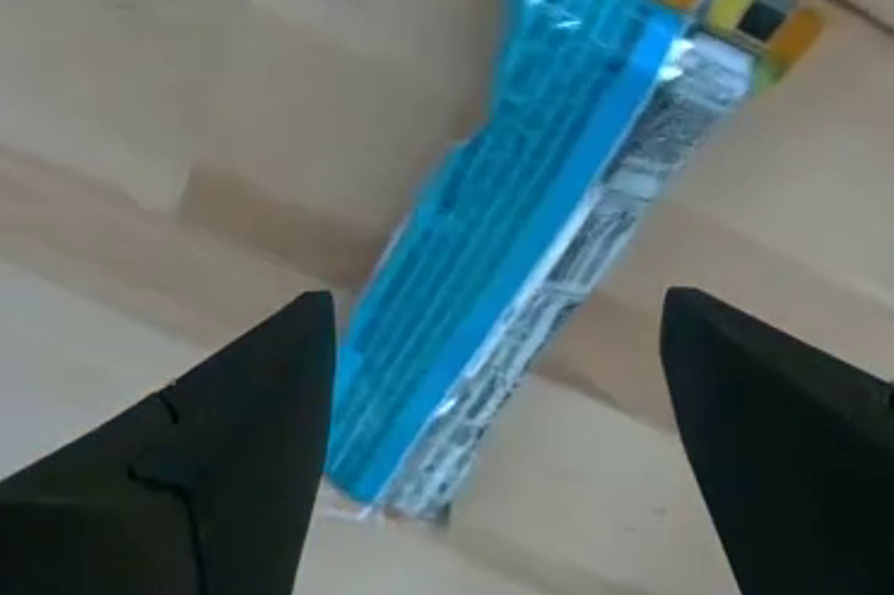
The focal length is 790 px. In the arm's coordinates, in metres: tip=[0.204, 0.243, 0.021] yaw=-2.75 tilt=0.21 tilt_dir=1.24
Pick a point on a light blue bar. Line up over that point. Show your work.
Light blue bar: at (504, 215)
Where the gripper would land: (530, 234)
Gap right in the image ≈ -0.004 m
Gap up in the image ≈ 0.003 m
Image right, in the arm's axes = (cos(yaw), sin(yaw)) = (cos(-2.75), sin(-2.75)) = (-0.924, -0.382)
Image up, in the arm's axes = (-sin(yaw), cos(yaw)) = (0.382, -0.924)
Move = gap right × image right + gap up × image up = -0.004 × (-0.924, -0.382) + 0.003 × (0.382, -0.924) = (0.005, -0.001) m
New position = tip + move = (0.204, 0.243) + (0.005, -0.001) = (0.209, 0.242) m
Length of the move = √(0.005² + (-0.001)²) = 0.005 m
Lined up before the move (within 0.02 m)? 0.005 < 0.02, so yes
